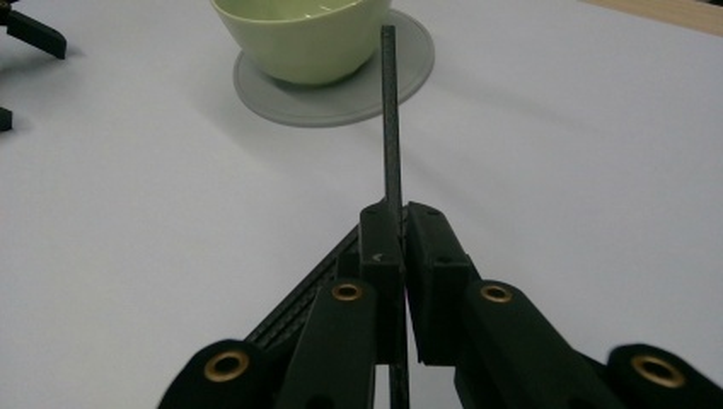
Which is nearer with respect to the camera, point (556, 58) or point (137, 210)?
point (137, 210)

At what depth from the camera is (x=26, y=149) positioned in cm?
27.2

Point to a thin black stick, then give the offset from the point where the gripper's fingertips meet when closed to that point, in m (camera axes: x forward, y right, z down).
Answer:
[391, 109], offset (0.013, 0.001, -0.038)

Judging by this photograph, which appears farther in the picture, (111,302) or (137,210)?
(137,210)

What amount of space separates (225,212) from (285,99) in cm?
9.7

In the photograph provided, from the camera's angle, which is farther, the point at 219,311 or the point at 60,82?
the point at 60,82

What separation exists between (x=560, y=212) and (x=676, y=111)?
117mm

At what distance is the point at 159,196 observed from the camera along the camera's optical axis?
233 millimetres

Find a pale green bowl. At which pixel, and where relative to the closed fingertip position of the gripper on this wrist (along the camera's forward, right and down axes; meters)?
[294,33], offset (0.099, -0.047, -0.104)

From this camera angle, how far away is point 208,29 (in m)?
0.35

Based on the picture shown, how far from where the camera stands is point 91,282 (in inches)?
7.96

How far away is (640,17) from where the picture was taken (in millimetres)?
294

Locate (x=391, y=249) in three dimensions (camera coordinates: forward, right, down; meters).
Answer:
(0.080, 0.007, 0.010)

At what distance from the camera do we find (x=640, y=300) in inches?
6.63

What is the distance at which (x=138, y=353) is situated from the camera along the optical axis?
6.96 inches

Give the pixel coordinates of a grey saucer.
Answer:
[401,77]

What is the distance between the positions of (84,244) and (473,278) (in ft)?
0.77

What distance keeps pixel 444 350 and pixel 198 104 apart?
0.27m

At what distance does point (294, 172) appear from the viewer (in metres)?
0.23

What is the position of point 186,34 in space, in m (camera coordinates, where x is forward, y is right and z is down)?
(0.345, -0.163, -0.159)

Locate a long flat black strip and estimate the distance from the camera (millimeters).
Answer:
(299, 307), 178 millimeters
